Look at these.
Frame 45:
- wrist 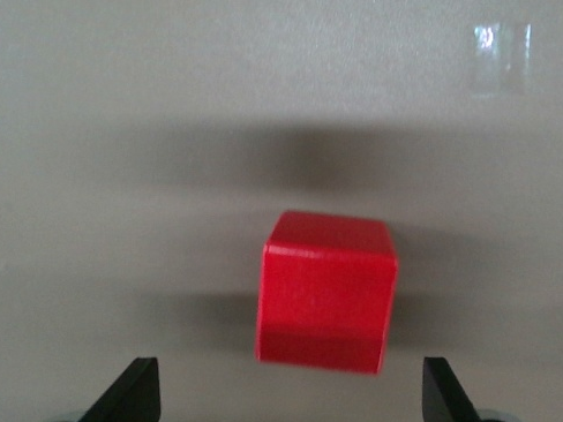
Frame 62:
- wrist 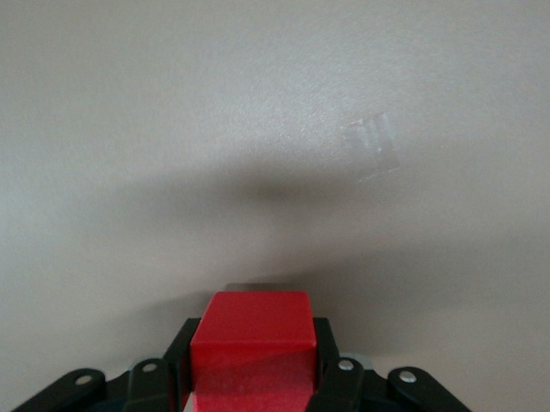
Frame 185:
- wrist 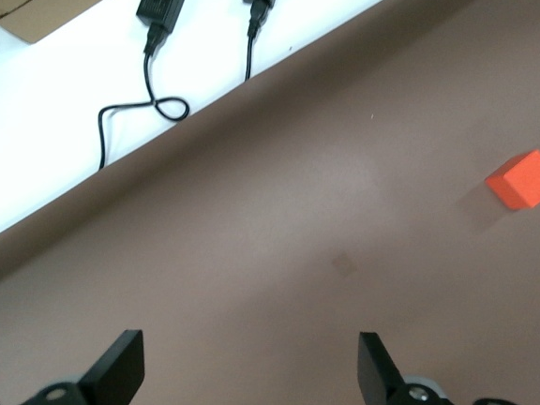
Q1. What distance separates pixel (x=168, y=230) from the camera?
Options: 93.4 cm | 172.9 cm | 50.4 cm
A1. 50.4 cm

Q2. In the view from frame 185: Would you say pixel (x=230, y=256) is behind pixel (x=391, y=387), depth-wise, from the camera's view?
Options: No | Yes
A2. Yes

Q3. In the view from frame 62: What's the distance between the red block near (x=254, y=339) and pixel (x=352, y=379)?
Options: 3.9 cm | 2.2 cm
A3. 3.9 cm

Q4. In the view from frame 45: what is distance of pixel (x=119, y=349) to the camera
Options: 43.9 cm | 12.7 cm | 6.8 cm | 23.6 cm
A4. 23.6 cm

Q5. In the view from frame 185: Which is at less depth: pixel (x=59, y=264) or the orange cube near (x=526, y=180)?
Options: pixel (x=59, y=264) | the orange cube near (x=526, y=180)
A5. the orange cube near (x=526, y=180)

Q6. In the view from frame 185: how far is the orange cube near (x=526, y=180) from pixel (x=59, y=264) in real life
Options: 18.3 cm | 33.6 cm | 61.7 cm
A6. 61.7 cm

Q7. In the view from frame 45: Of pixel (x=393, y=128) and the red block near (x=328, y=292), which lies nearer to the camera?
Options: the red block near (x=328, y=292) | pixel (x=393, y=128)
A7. the red block near (x=328, y=292)

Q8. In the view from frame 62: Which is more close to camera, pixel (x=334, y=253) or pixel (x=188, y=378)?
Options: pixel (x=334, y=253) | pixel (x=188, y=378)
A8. pixel (x=188, y=378)

